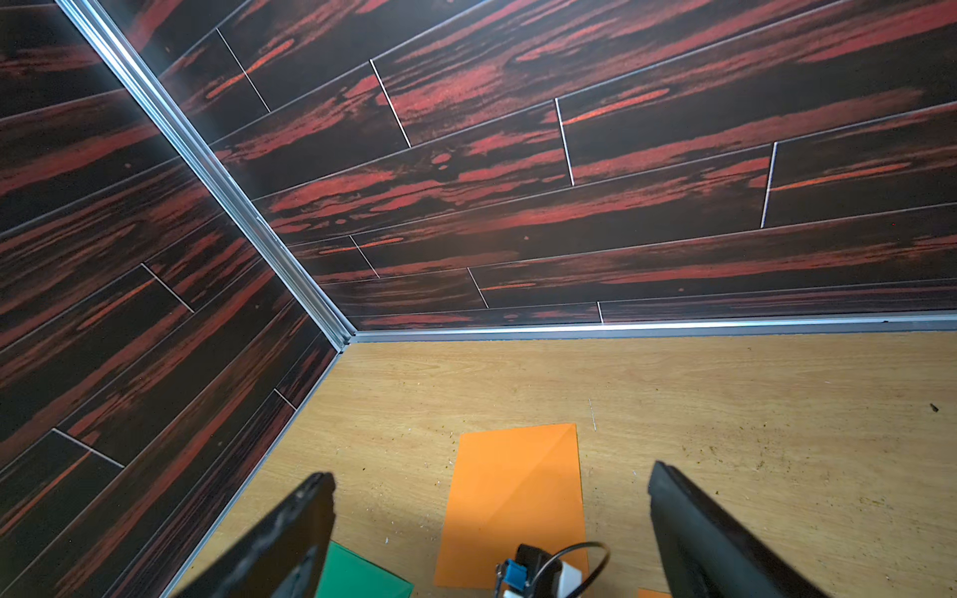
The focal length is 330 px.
To center on the orange paper @ x=516, y=478, the arm must translate right.
From where the picture was taken, the orange paper @ x=516, y=478 is about 473 millimeters away.
